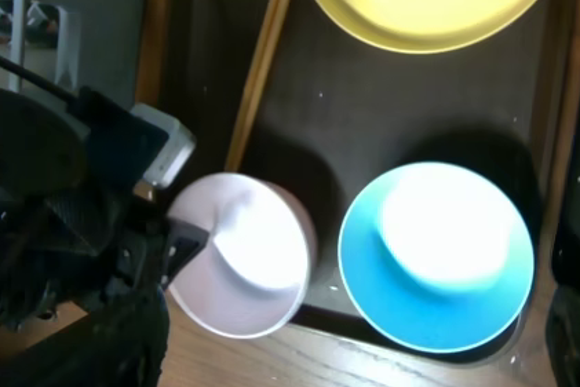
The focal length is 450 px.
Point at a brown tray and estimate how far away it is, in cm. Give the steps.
Pixel: (353, 109)
Endpoints: (236, 124), (546, 174)
Span in the image = sqrt((546 - 236)^2 + (174 - 124)^2) = 314 px
Actual span ≈ 23.5 cm
Distance = focal length * actual span / span in the image = 450 * 23.5 / 314 = 33.7 cm
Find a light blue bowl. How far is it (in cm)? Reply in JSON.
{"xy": [440, 322], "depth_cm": 30.3}
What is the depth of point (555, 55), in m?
0.291
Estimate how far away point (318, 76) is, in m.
0.340
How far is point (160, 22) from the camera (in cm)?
37.8
